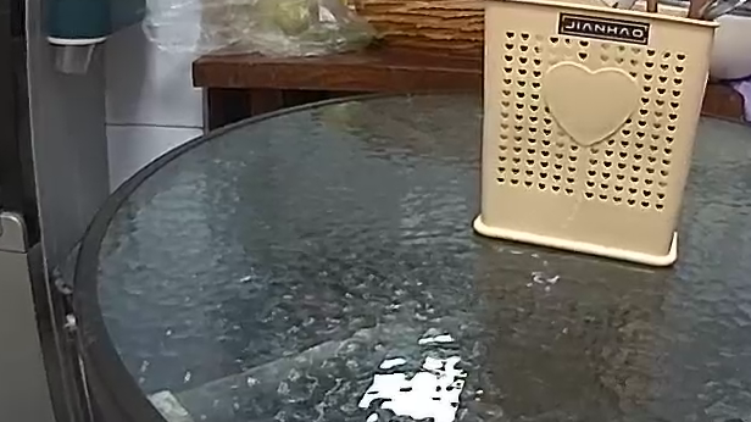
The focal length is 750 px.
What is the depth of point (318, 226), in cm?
49.4
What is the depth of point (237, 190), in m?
0.55
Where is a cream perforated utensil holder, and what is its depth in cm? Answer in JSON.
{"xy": [593, 96], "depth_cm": 42.8}
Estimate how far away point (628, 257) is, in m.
0.46
